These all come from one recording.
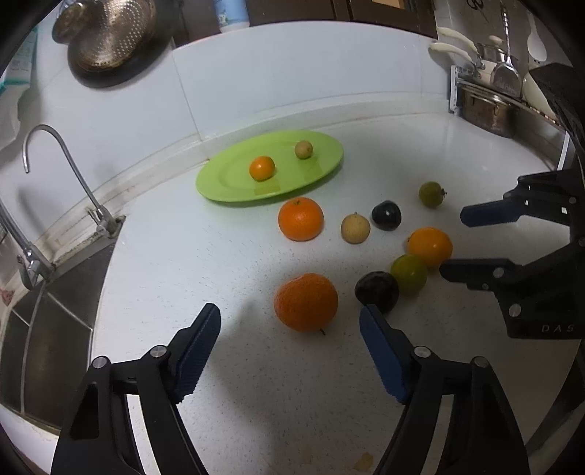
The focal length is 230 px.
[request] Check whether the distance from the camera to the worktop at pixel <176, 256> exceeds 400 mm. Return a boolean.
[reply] false
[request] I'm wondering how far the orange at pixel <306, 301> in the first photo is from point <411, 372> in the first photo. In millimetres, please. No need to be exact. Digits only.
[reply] 72
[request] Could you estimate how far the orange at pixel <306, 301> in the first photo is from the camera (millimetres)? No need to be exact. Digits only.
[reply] 123
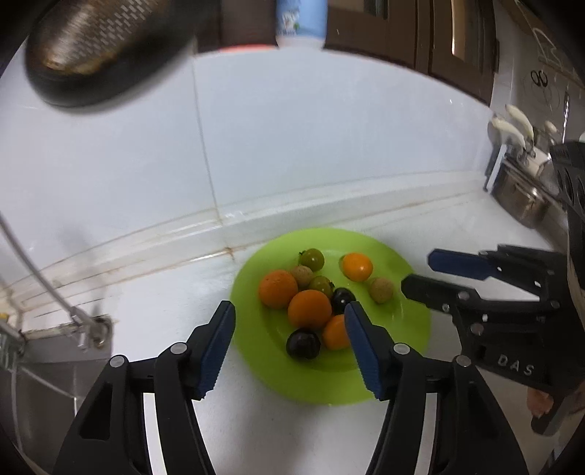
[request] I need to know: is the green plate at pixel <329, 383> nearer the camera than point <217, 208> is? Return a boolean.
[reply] true
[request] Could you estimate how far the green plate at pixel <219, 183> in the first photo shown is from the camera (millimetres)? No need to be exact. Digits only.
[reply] 290
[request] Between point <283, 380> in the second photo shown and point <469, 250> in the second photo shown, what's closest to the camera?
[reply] point <283, 380> in the second photo shown
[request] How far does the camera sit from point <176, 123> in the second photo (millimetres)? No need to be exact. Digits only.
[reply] 180
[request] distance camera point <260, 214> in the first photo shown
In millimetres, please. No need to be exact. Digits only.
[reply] 243
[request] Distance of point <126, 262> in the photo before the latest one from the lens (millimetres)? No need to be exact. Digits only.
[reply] 236
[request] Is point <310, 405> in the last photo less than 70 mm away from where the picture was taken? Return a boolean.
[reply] false
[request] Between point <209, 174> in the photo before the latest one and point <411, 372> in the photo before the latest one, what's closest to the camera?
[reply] point <411, 372> in the photo before the latest one
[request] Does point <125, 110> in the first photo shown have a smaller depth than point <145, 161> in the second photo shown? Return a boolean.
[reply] false
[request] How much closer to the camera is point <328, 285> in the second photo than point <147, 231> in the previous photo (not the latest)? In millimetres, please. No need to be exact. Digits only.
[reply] 46
